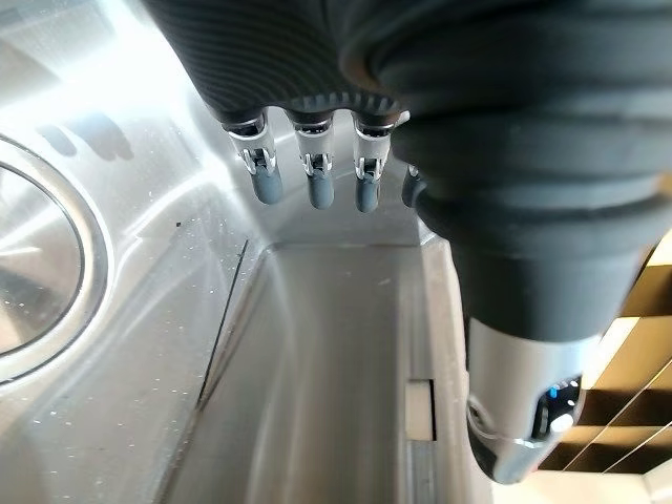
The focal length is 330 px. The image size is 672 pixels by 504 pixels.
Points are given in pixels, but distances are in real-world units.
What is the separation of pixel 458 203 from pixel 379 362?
0.806 feet

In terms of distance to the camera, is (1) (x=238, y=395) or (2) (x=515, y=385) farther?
(1) (x=238, y=395)

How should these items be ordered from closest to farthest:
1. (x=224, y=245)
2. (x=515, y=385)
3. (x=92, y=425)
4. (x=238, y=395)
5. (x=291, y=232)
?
(x=515, y=385) < (x=92, y=425) < (x=238, y=395) < (x=224, y=245) < (x=291, y=232)

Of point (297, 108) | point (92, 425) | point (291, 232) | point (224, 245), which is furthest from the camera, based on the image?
point (291, 232)

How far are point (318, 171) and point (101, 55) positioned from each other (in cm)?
22.1

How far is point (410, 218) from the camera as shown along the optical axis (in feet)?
1.157

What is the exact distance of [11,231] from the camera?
0.618 ft

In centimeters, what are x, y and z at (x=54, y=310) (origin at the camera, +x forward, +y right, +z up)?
(20.4, -17.9, -2.5)

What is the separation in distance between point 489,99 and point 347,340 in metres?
0.279

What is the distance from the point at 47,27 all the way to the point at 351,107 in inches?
10.22

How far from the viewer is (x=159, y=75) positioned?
28.4 cm

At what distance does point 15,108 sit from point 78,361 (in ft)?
0.525

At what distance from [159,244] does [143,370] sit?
103mm

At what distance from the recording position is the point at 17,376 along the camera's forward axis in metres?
0.182

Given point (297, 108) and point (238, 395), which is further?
point (238, 395)

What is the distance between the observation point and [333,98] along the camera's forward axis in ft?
0.285

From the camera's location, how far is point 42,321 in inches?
7.77

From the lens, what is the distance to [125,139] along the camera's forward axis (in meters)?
0.261

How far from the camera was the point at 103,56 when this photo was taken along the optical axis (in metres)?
0.249

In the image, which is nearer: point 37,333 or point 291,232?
point 37,333

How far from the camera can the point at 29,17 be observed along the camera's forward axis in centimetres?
20.5

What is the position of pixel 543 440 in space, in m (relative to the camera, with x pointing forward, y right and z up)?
(0.076, 0.046, -0.039)

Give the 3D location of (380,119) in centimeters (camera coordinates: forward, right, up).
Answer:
(12.4, 1.4, 5.7)
